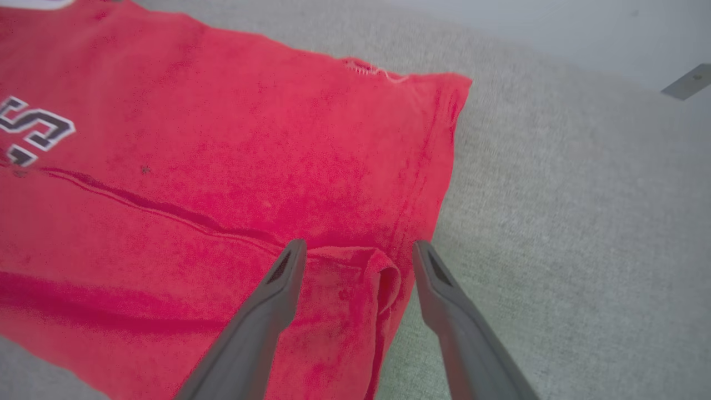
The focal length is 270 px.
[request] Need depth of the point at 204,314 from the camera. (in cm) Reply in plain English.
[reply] Looks like 13.1 cm.
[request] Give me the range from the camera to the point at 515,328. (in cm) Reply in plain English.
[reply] Its depth is about 13.3 cm.
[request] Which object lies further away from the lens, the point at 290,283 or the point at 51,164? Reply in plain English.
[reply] The point at 51,164 lies farther out.
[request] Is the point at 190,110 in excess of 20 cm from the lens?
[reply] no
